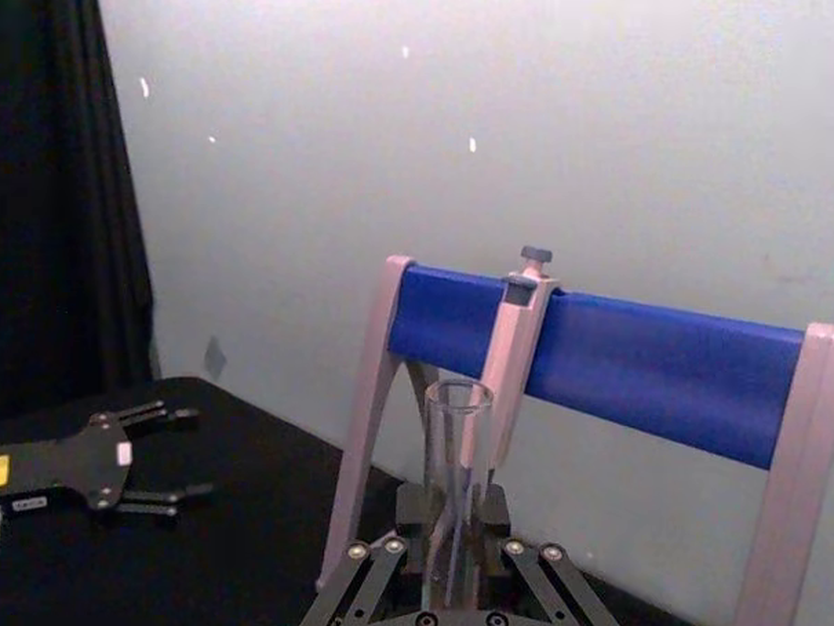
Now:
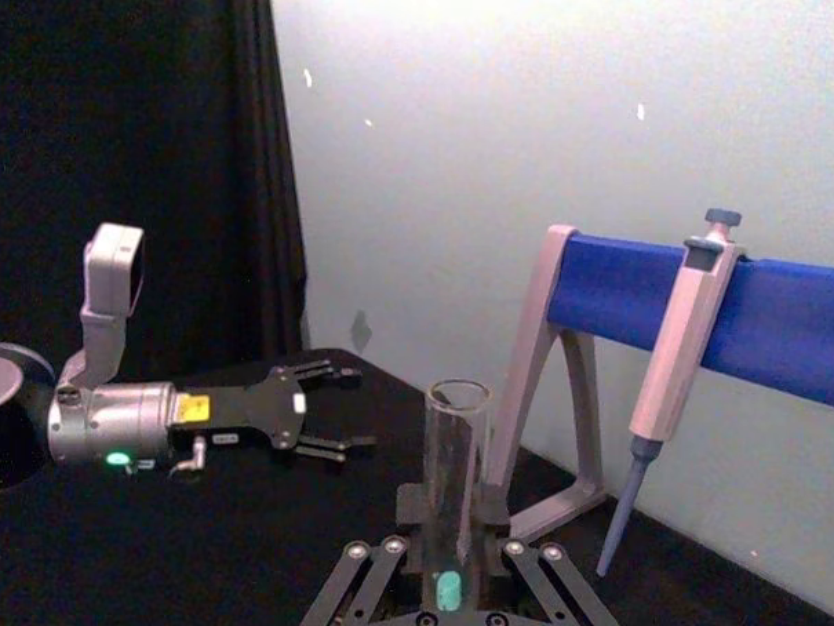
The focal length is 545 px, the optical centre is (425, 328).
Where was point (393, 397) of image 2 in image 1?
[248, 429]
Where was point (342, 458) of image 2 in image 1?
[174, 511]
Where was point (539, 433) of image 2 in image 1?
[396, 457]
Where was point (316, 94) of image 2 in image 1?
[154, 106]
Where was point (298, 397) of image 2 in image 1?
[122, 447]
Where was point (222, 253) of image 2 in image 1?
[49, 277]
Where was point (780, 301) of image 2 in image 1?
[589, 332]
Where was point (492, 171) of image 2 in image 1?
[339, 195]
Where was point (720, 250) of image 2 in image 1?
[534, 286]
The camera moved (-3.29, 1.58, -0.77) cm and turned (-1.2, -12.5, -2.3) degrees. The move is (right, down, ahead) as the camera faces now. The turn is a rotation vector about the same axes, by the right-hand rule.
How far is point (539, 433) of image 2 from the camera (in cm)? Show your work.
Same point in image 1: (396, 457)
Lens distortion: small
With the camera's turn undone = (396, 457) rotated by (1.2, 12.5, 2.3) degrees = (511, 447)
Disparity in x = 511 - 539 = -28 px
Pixels from centre = 511 - 425 = 86 px
Depth = (focal length * move right - pixels from centre * move ahead) / disparity = (545 * (-3.29) - 86 * (-0.77)) / (-28) = (-1793.05 - (-66.22)) / (-28) = -1726.83 / (-28) = 61.7 cm
